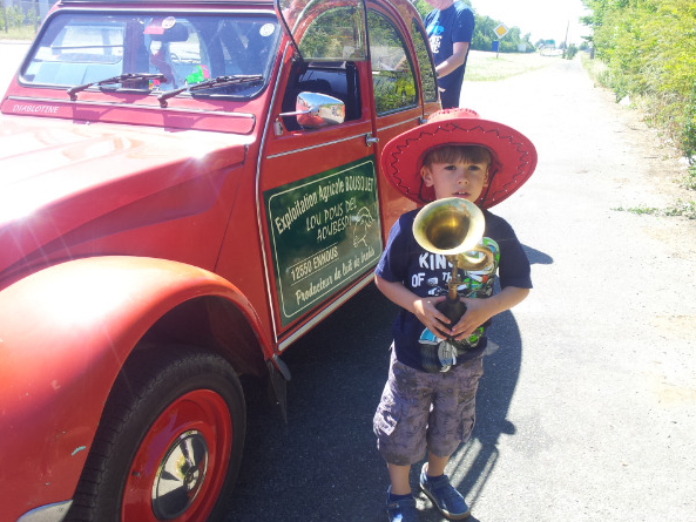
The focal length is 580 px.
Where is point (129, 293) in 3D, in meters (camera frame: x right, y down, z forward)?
(-0.62, 0.09, 1.67)

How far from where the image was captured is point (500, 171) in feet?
7.14

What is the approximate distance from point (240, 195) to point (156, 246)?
1.36ft

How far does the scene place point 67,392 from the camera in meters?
1.47

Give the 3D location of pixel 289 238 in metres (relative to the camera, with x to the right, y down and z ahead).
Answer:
(-0.26, -0.10, 2.59)

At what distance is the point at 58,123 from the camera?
8.78ft

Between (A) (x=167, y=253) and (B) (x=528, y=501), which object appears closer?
(A) (x=167, y=253)

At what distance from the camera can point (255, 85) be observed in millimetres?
2574

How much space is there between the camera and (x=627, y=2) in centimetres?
2659

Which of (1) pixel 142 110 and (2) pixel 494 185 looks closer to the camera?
(2) pixel 494 185

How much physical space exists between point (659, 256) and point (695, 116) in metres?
4.26

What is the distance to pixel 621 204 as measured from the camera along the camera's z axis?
23.1 ft

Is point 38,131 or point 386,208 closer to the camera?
point 38,131

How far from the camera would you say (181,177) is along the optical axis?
211 cm

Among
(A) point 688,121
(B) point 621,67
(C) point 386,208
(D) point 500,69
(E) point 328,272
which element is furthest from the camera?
(D) point 500,69

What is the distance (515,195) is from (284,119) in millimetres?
5468

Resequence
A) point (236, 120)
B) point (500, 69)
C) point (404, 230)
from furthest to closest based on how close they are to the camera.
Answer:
point (500, 69), point (236, 120), point (404, 230)

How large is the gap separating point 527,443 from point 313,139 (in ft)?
5.92

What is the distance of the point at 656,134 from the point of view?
1184 cm

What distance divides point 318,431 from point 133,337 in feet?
4.88

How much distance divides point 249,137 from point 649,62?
43.4 ft

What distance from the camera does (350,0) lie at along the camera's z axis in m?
3.07

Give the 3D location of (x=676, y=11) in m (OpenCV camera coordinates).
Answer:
(5.28, -4.02, 9.30)
